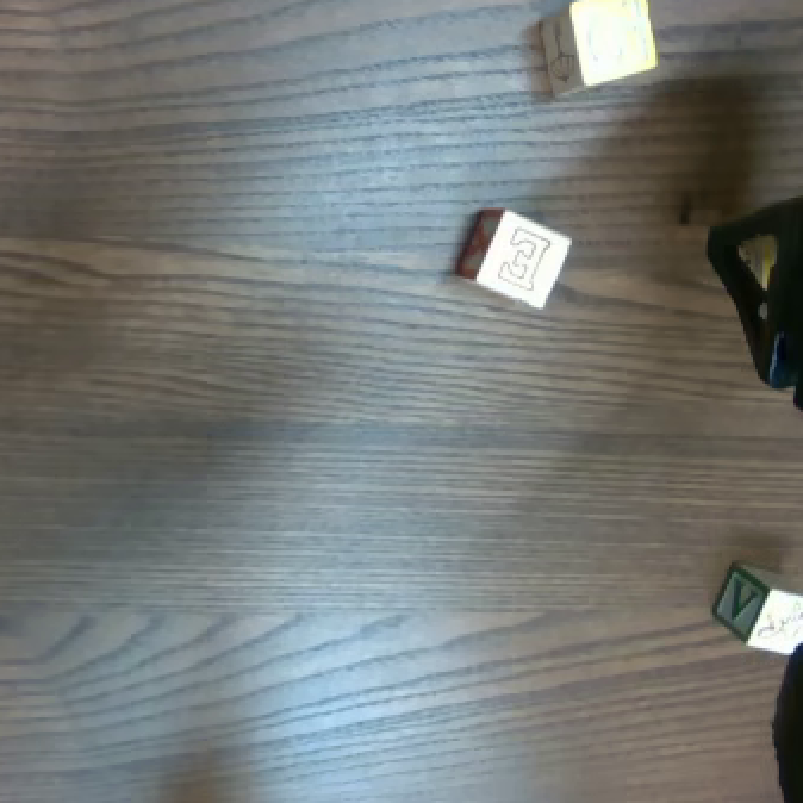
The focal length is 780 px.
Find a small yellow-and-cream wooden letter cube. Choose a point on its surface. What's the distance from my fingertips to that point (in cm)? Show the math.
Where the fingertips would meet: at (355, 683), depth ~ 9.5 cm
Small yellow-and-cream wooden letter cube: at (601, 41), depth ~ 28.4 cm
Ahead = object depth - fingertip depth = 28.4 - 9.5 = 18.9 cm
Right of the fingertips ~ 8.9 cm
Down from the fingertips ~ -17.0 cm
Distance = sqrt(ahead**2 + right**2 + down**2) = sqrt(18.9**2 + 8.9**2 + (-17.0)**2) = 26.9 cm
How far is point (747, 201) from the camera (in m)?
0.339
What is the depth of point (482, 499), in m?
0.356
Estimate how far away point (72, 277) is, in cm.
30.7
